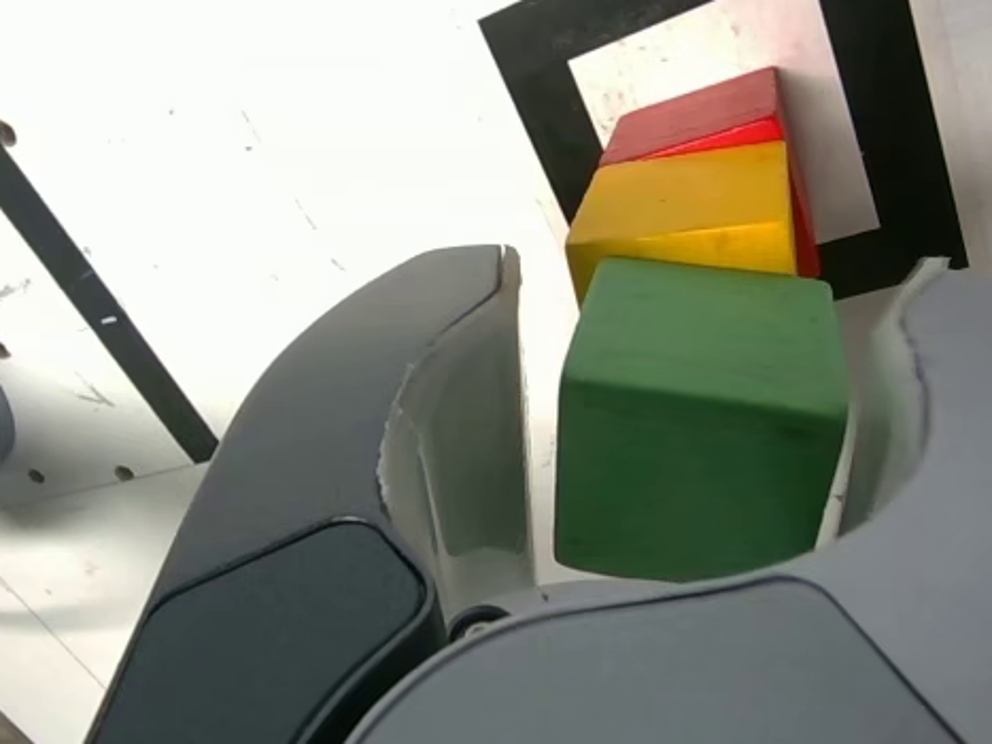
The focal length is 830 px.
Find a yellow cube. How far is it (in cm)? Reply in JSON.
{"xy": [712, 209], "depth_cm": 15.0}
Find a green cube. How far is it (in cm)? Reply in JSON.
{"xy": [702, 394], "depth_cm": 11.3}
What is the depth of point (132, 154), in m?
0.26
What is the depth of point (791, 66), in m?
0.20
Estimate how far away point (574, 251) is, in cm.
15.4
